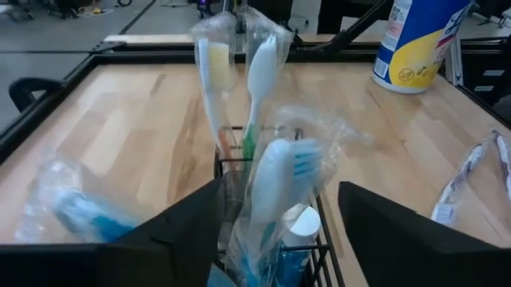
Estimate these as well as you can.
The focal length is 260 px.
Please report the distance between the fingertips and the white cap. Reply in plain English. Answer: It's 74 millimetres.
